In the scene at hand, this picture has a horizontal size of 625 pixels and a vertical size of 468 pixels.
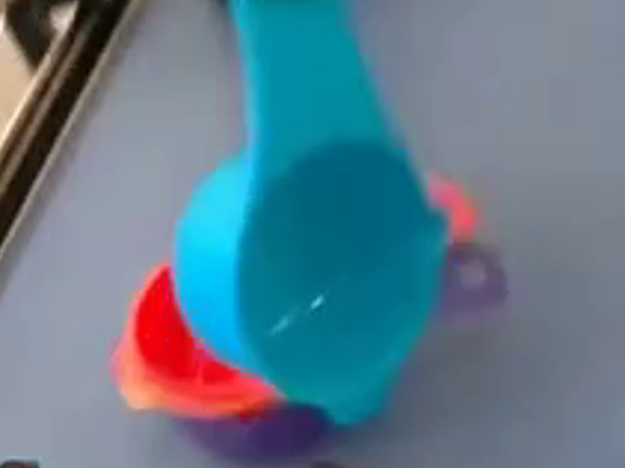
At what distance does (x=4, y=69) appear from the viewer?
2.147 m

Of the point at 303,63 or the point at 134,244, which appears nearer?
the point at 303,63

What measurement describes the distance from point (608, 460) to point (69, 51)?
0.379 metres

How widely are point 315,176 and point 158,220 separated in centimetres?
24.4

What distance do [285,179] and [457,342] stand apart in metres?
0.176

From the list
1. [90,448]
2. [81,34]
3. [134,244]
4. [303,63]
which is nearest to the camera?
[303,63]

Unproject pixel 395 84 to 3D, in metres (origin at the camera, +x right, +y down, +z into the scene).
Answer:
(0.037, -0.073, 0.507)

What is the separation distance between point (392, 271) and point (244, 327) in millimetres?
51

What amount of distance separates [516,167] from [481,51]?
75mm

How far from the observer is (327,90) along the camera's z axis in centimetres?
25.9

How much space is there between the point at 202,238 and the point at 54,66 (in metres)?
0.334

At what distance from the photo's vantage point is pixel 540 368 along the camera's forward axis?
39.7 centimetres

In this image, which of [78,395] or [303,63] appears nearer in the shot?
[303,63]

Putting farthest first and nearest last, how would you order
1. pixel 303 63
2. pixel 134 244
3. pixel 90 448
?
1. pixel 134 244
2. pixel 90 448
3. pixel 303 63

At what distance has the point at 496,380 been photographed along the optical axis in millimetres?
397

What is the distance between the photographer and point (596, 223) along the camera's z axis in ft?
1.411

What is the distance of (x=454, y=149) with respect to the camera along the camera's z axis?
0.473m

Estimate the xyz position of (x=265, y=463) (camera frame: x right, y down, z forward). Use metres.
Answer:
(-0.020, 0.095, 0.398)

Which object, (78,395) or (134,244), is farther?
(134,244)

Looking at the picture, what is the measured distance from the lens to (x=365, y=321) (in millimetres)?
297

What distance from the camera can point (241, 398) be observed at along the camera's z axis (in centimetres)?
36.2

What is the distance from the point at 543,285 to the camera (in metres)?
0.419

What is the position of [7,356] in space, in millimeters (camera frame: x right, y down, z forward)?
(-153, 61, 465)
